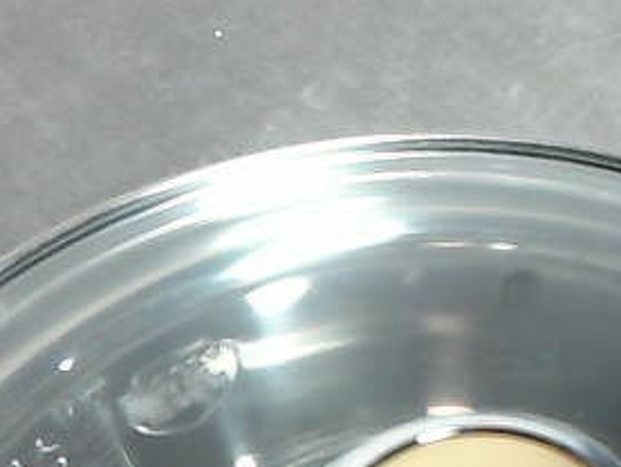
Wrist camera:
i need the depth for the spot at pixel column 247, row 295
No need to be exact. 8 in.
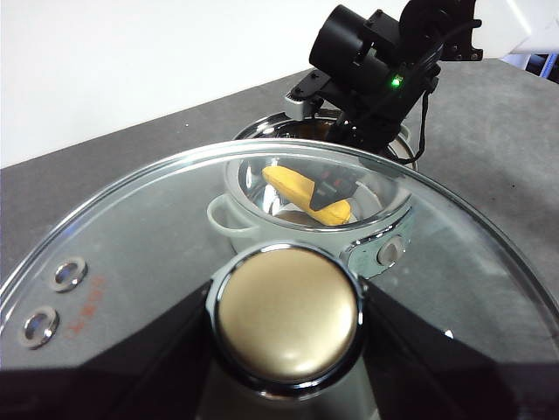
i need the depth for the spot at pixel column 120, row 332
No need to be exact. 6 in.
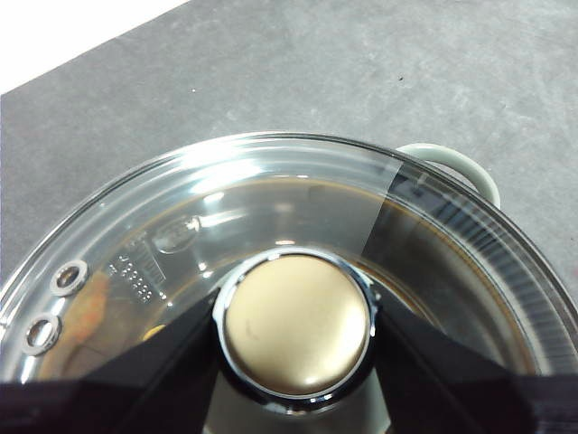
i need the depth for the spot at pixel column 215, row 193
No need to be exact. 8 in.
